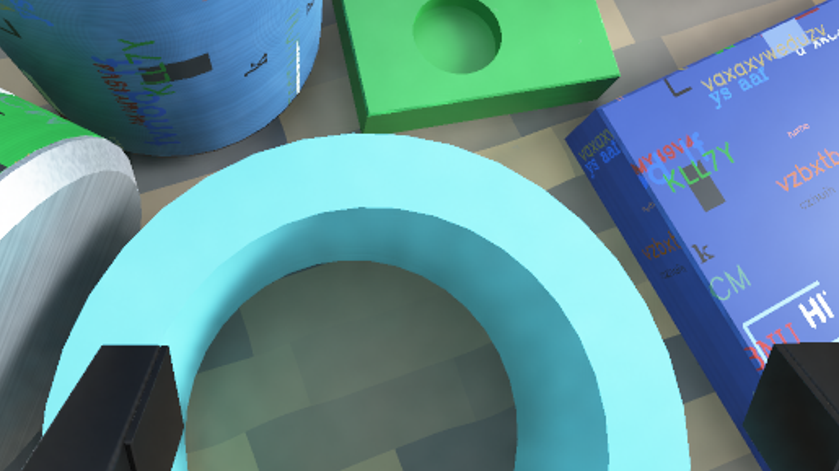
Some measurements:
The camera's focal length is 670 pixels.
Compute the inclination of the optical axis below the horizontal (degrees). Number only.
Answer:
73
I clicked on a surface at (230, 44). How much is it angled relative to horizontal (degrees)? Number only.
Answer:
90
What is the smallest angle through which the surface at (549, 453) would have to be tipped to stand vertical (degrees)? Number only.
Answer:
0
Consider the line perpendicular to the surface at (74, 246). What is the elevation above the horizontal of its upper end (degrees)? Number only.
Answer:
0
